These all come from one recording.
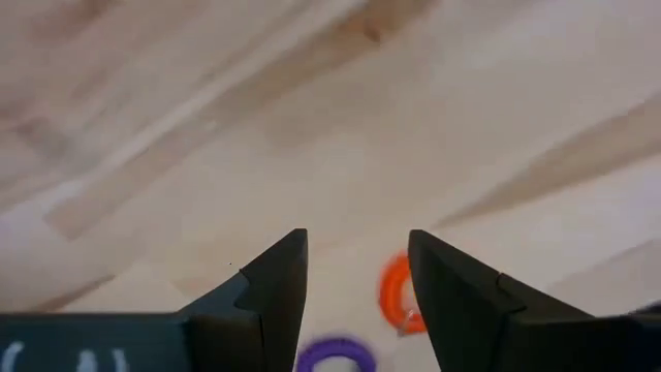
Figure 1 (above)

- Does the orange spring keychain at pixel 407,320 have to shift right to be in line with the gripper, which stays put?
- No
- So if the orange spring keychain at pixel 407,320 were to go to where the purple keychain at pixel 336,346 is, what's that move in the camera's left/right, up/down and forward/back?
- Left: 4.7 cm, down: 2.0 cm, forward: 0.7 cm
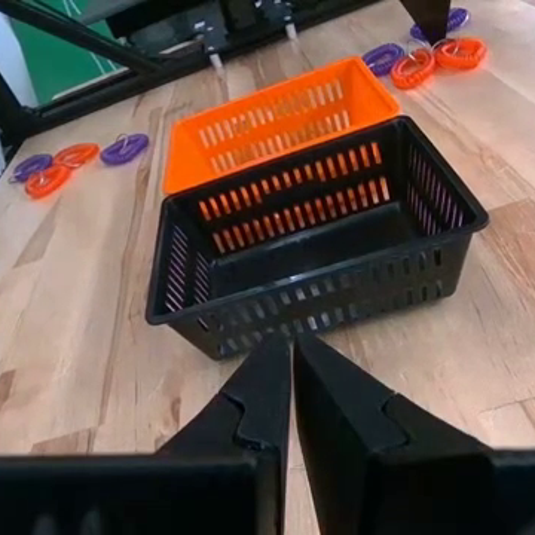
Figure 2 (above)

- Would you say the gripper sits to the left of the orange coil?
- Yes
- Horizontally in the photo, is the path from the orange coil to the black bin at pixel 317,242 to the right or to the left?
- Left
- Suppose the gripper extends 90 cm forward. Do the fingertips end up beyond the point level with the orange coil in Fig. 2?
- Yes
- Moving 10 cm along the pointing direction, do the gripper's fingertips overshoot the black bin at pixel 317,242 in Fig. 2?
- No
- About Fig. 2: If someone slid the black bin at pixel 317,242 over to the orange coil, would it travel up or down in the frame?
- Up
